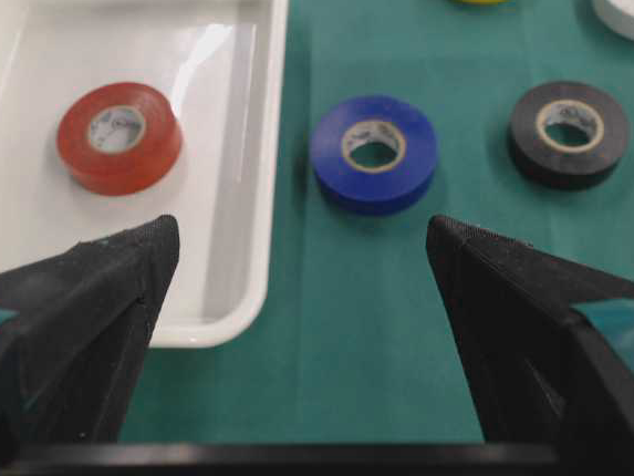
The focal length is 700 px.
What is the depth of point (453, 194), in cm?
41.3
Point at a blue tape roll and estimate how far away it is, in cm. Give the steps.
Position in the image: (363, 121)
Edges: (310, 155), (437, 155)
Apparent size = 437 - 310 = 127 px
True size ≈ 7.4 cm
Distance = focal length · true size / apparent size = 700 · 7.4 / 127 = 40.8 cm
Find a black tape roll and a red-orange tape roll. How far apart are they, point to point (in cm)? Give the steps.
Black tape roll: pixel (572, 105), depth ≈ 41.5 cm
Red-orange tape roll: pixel (120, 138), depth ≈ 44.7 cm
Offset in the image plane ≈ 27.5 cm
Depth offset = 44.7 - 41.5 = 3.2 cm
Straight-line distance = √(offset in the image plane² + depth offset²) = √(27.5² + 3.2²) = 27.7 cm
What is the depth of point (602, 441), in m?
0.086
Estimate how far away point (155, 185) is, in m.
0.436
